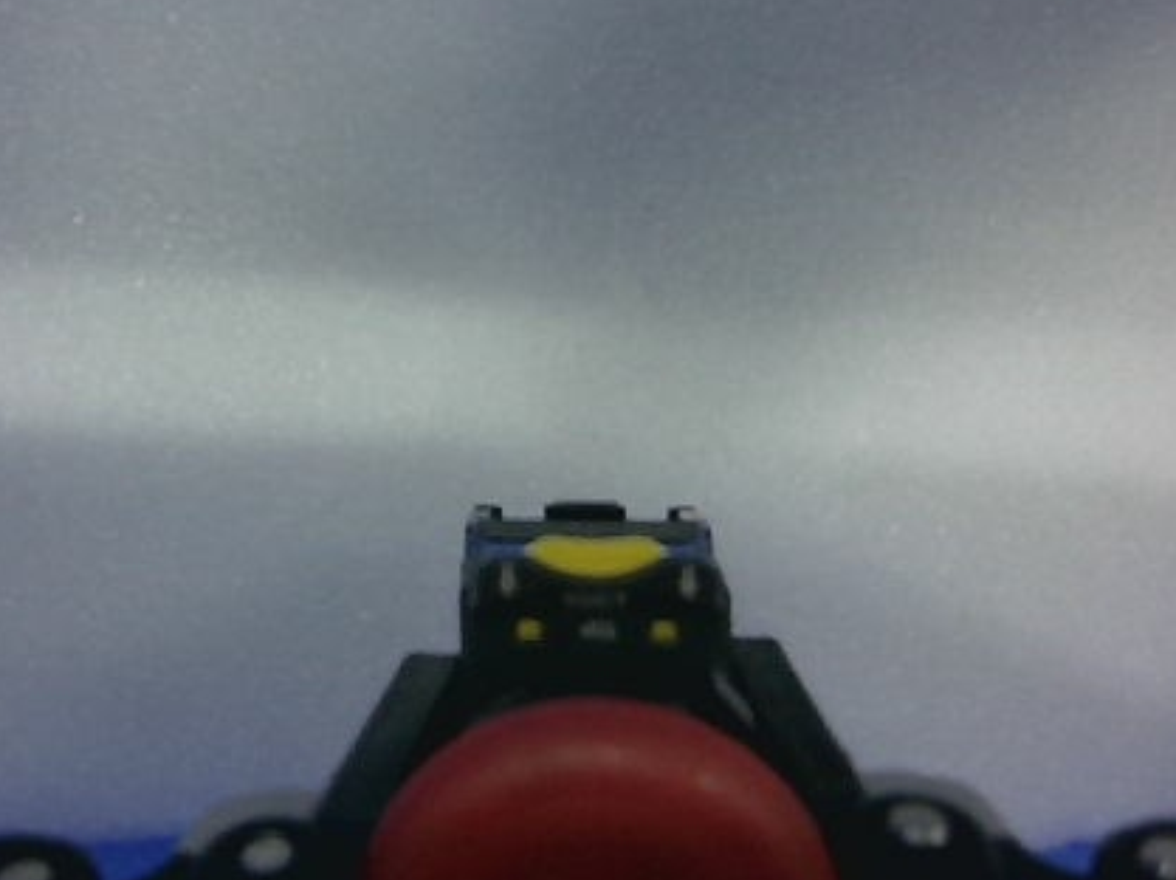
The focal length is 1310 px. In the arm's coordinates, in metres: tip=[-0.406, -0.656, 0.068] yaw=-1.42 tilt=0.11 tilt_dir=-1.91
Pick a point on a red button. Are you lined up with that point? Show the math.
Red button: pixel (576, 810)
Where the gripper would land: (538, 584)
Gap right in the image ≈ -0.008 m (measured in the arm's xy plane; from this camera angle, the point appears right of the landing spot)
Gap up in the image ≈ 0.015 m (measured in the arm's xy plane; from this camera angle, the point appears below the landing spot)
Image right, in the arm's axes = (cos(yaw), sin(yaw)) = (cos(-1.42), sin(-1.42)) = (0.150, -0.989)
Image up, in the arm's axes = (-sin(yaw), cos(yaw)) = (0.989, 0.150)
Move = gap right × image right + gap up × image up = -0.008 × (0.150, -0.989) + 0.015 × (0.989, 0.150) = (0.014, 0.010) m
Target = tip + move = (-0.406, -0.656) + (0.014, 0.010) = (-0.392, -0.646) m
Length of the move = √(0.014² + 0.010²) = 0.017 m
Lined up (within 0.02 m)? 0.017 < 0.02, so yes
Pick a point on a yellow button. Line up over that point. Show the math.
Yellow button: pixel (576, 557)
Where the gripper would land: (538, 584)
Gap right in the image ≈ -0.001 m
Gap up in the image ≈ 0.024 m
Image right, in the arm's axes = (cos(yaw), sin(yaw)) = (cos(-1.42), sin(-1.42)) = (0.150, -0.989)
Image up, in the arm's axes = (-sin(yaw), cos(yaw)) = (0.989, 0.150)
Move = gap right × image right + gap up × image up = -0.001 × (0.150, -0.989) + 0.024 × (0.989, 0.150) = (0.024, 0.005) m
Target = tip + move = (-0.406, -0.656) + (0.024, 0.005) = (-0.382, -0.651) m
Length of the move = √(0.024² + 0.005²) = 0.025 m
Lined up before the move (within 0.02 m)? 0.025 ≥ 0.02, so no
